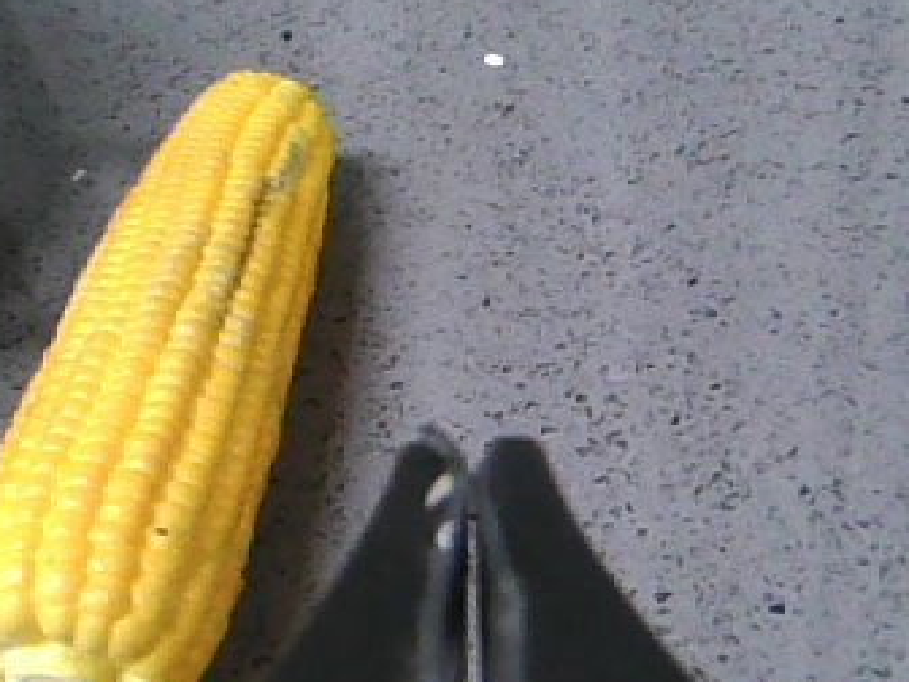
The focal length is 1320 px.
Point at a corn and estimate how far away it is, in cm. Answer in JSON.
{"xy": [96, 566], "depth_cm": 21.2}
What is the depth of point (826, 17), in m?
0.375
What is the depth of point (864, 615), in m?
0.239
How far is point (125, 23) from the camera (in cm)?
41.6
